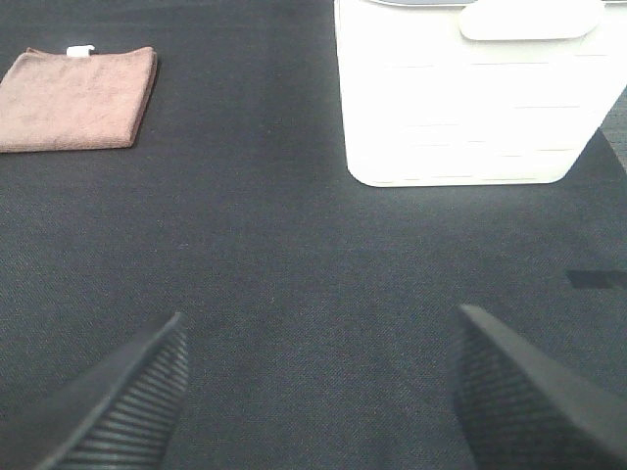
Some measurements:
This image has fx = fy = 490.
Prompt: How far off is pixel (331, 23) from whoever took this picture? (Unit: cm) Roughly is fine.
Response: Approx. 68 centimeters

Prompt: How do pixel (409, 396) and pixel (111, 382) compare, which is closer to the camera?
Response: Pixel (111, 382)

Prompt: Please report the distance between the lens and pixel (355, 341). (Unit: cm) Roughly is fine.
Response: Approx. 38 centimeters

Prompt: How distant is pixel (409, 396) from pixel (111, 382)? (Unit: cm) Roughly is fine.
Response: Approx. 30 centimeters

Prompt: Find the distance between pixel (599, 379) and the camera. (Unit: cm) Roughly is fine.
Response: Approx. 36 centimeters

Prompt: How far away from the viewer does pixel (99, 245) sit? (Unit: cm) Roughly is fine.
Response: Approx. 44 centimeters

